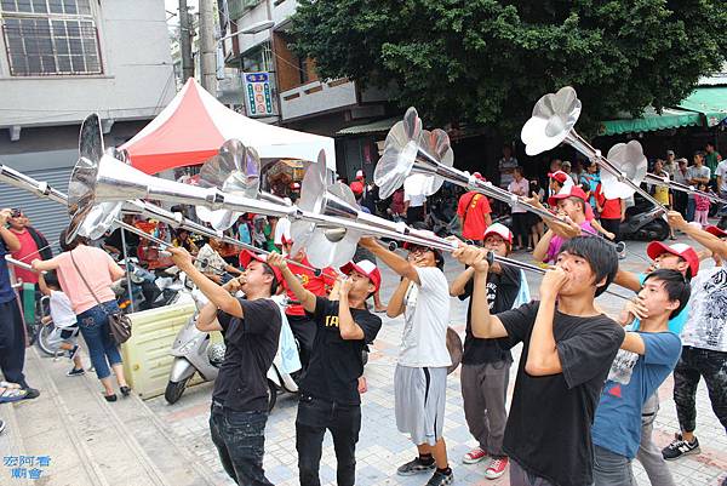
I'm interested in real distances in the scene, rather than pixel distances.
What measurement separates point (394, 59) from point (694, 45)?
5636 millimetres

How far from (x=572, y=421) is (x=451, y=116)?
10817 mm

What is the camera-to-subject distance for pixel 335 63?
14.1 metres

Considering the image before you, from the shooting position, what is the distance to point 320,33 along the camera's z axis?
45.8 ft

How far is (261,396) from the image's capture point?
338cm

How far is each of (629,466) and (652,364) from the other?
1.67 ft

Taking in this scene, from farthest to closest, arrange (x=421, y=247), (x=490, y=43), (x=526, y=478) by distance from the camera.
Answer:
(x=490, y=43), (x=421, y=247), (x=526, y=478)

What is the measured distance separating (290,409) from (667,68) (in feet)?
32.3

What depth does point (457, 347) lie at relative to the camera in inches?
165

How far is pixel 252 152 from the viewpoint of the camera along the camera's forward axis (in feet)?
11.6

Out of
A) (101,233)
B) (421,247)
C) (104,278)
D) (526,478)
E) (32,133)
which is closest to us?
(526,478)

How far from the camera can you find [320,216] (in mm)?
2465

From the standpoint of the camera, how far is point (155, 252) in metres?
10.1

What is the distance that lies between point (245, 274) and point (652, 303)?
92.7 inches

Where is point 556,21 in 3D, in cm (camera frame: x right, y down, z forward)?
(383, -439, 1113)

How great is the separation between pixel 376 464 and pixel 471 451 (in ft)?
2.44

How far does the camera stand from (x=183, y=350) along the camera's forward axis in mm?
5656

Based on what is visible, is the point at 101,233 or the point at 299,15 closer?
the point at 101,233

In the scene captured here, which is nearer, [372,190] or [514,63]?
[514,63]

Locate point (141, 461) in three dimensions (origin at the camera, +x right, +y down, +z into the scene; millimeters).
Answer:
(-1720, 1687, 4348)

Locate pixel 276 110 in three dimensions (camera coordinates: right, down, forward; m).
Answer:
(-3.09, -4.71, 20.03)

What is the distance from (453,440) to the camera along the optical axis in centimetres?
462

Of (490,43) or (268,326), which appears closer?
(268,326)
